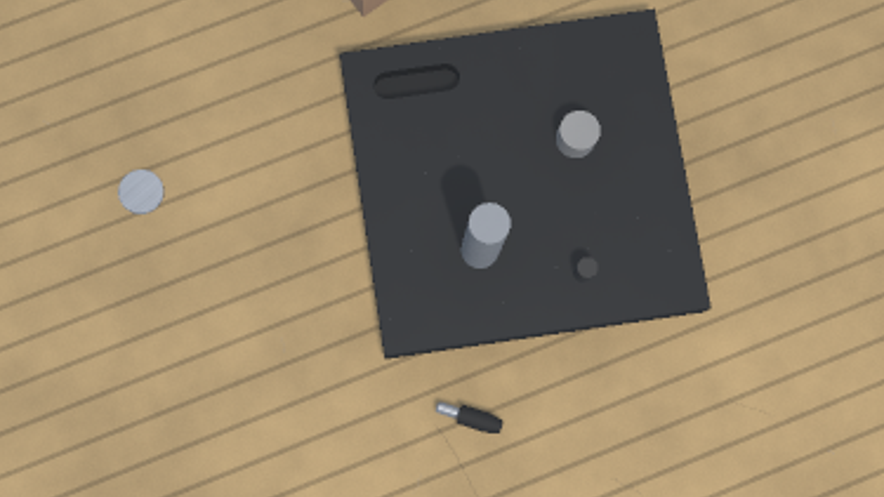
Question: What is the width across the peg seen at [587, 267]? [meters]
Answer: 0.01

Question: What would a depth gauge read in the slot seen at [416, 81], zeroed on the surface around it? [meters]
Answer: 0.01

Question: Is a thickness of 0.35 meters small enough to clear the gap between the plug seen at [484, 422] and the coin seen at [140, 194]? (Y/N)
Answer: N

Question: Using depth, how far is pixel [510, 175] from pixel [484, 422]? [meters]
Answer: 0.12

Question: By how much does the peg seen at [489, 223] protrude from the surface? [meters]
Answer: 0.06

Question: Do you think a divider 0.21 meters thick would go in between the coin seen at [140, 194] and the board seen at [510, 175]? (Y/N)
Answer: N

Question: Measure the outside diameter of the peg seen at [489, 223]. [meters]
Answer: 0.02

